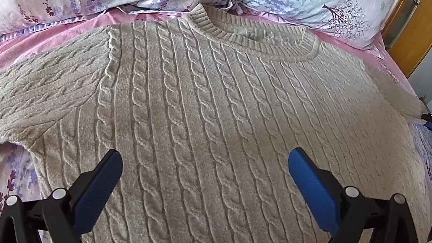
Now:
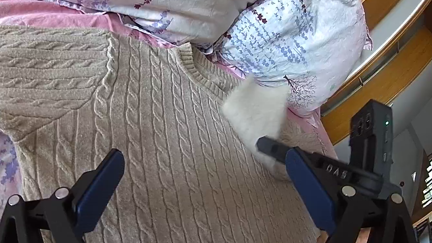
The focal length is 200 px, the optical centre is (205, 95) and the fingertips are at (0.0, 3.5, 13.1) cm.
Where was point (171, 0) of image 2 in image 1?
out of view
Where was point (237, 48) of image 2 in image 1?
out of view
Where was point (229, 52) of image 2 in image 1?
out of view
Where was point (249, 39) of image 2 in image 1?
out of view
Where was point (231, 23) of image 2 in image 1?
out of view
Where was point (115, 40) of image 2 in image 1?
[115, 30]
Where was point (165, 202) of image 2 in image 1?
[180, 182]
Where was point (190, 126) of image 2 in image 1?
[213, 88]
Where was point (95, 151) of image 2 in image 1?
[98, 140]
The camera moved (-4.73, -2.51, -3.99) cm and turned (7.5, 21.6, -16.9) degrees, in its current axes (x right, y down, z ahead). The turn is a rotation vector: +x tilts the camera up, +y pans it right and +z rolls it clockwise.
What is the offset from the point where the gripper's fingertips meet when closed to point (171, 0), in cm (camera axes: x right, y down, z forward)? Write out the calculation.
Same point in image 1: out of view, so can't triangulate
Depth ≈ 23.1 cm
Right of the camera ≈ -4.4 cm
Down from the camera ≈ -12.0 cm
From the fingertips = (right, down, depth) − fingertips = (-4.4, -12.0, 23.1) − (0.0, 3.5, 13.1) = (-4.4, -15.5, 10.0) cm
Between the fingers? no
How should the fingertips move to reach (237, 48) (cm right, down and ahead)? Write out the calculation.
Same point in image 1: out of view, so can't triangulate
Depth ≈ 34.5 cm
Right of the camera ≈ 5.5 cm
Down from the camera ≈ -8.3 cm
From the fingertips = (right, down, depth) − fingertips = (5.5, -8.3, 34.5) − (0.0, 3.5, 13.1) = (5.5, -11.8, 21.4) cm
Between the fingers? no
